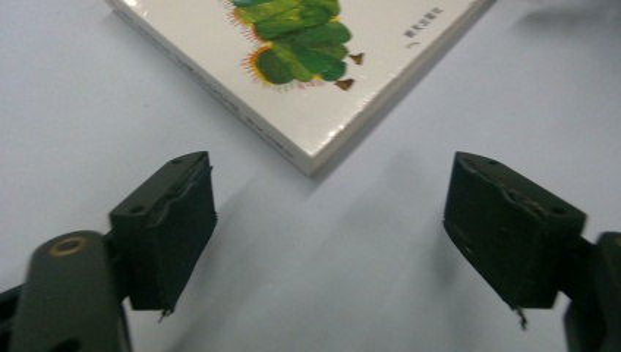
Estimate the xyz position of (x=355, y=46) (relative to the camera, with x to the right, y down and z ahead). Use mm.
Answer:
(18, -52, 127)

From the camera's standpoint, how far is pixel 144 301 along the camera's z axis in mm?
68

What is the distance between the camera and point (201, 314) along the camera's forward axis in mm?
98

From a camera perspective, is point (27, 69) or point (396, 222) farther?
point (27, 69)

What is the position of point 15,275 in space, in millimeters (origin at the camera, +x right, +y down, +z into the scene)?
(-94, 31, 100)

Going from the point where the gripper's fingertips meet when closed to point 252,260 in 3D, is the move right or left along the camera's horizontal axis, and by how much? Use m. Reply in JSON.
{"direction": "left", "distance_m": 0.029}

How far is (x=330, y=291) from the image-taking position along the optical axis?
0.336ft

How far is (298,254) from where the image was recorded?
0.107 meters

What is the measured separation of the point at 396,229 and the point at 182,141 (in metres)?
0.087

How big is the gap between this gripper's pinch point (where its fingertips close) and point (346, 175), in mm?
9

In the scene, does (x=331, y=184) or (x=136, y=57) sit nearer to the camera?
(x=331, y=184)

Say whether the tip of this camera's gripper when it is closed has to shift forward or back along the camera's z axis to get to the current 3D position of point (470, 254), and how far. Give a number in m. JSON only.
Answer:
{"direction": "back", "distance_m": 0.025}

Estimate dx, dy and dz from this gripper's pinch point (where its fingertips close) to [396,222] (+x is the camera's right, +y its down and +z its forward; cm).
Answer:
(2.0, 1.4, 0.1)

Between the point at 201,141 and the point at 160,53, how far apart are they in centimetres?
5.0

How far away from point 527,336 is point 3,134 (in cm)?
19.8

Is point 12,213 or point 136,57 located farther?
point 136,57

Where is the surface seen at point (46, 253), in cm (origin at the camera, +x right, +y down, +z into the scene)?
(-5.1, 1.5, 6.0)

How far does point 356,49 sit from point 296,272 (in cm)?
8.8

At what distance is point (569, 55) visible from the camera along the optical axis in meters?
0.150

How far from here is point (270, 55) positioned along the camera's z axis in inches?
4.83

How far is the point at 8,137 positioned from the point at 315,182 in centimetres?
11.8

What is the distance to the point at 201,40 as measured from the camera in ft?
0.412

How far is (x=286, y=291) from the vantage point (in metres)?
0.102

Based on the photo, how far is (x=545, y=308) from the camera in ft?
0.230

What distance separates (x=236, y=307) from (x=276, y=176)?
46 mm
